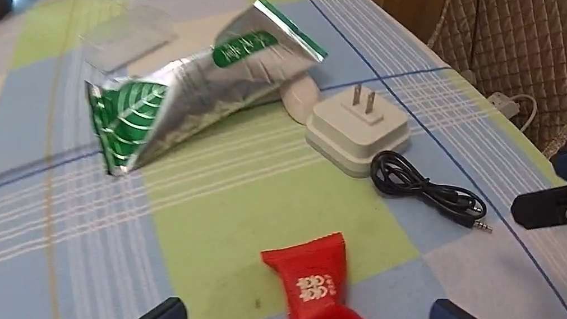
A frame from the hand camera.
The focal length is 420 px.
How far is the silver-green foil bag from me, looking through this camera?
0.293 m from the camera.
camera to the red snack packet distance pls
Approximately 0.208 m.
Give the depth of the quilted chair relative to the camera.
The camera is 0.627 m from the quilted chair.
how wide would u say the white plug adapter is
Something like 0.060 m.
Depth to the white plug adapter, please.
Looks like 0.287 m.
